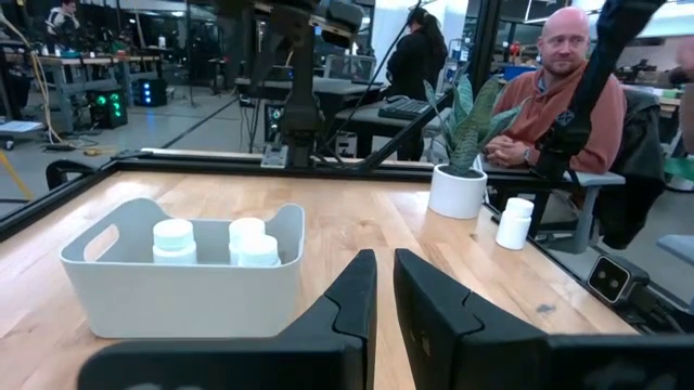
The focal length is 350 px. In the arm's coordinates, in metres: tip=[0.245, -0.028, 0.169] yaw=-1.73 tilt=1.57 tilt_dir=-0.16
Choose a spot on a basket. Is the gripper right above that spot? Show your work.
Basket: at (184, 271)
Where the gripper would land: below the image
Gap right in the image ≈ -0.133 m
Gap up in the image ≈ 0.145 m
Image right, in the arm's axes = (cos(yaw), sin(yaw)) = (cos(-1.73), sin(-1.73)) = (-0.159, -0.987)
Image up, in the arm's axes = (-sin(yaw), cos(yaw)) = (0.987, -0.159)
Move = gap right × image right + gap up × image up = -0.133 × (-0.159, -0.987) + 0.145 × (0.987, -0.159) = (0.164, 0.108) m
New position = tip + move = (0.245, -0.028) + (0.164, 0.108) = (0.409, 0.080) m
Length of the move = √(0.164² + 0.108²) = 0.196 m
Lined up (within 0.02 m)? 0.196 ≥ 0.02, so no
